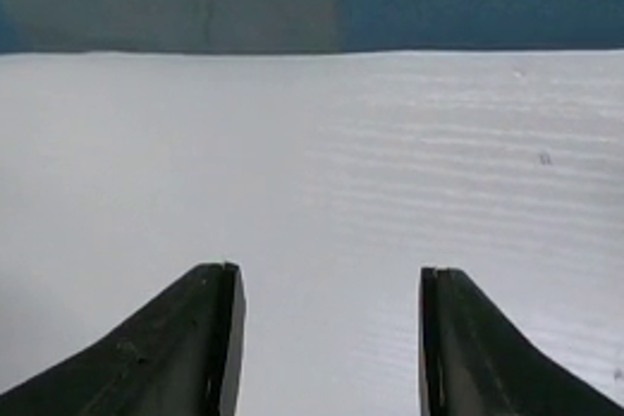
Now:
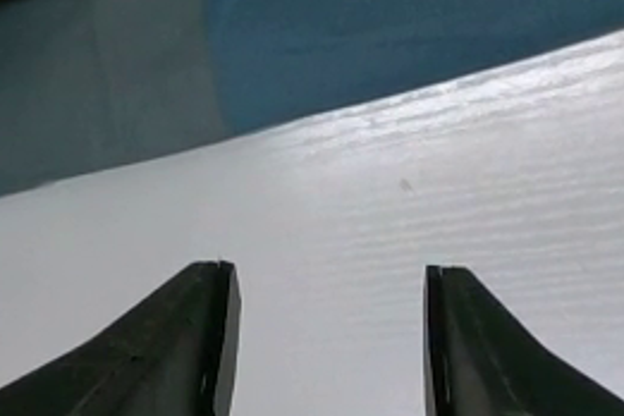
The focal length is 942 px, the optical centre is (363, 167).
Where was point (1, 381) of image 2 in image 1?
[10, 255]
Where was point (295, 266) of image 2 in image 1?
[384, 219]
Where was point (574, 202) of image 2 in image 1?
out of view
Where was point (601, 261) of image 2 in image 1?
out of view
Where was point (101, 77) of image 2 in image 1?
out of view
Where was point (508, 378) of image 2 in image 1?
on the gripper
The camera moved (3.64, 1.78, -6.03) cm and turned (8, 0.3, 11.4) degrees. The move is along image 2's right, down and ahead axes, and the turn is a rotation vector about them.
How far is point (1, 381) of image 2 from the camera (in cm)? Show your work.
Match in image 1: (10, 255)
Lens distortion: small
With the camera's turn undone = (10, 255) rotated by (-8, -0.3, -11.4) degrees = (33, 461)
Shift in y = 461 - 381 = 80 px
Pixels from centre = 461 - 167 = 294 px
Depth = (focal length × move down - pixels from centre × move ahead) / shift = (942 × 1.78 - 294 × (-6.03)) / 80 = (1676.76 - (-1772.82)) / 80 = 3449.58 / 80 = 43.1 cm
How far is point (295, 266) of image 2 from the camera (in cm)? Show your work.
Match in image 1: (384, 219)
Lens distortion: small
With the camera's turn undone = (384, 219) rotated by (-8, -0.3, -11.4) degrees = (403, 347)
Shift in x = 403 - 295 = 108 px
Pixels from centre = 403 - 363 = 40 px
Depth = (focal length × move right - pixels from centre × move ahead) / shift = (942 × 3.64 - 40 × (-6.03)) / 108 = (3428.88 - (-241.2)) / 108 = 3670.08 / 108 = 34.0 cm
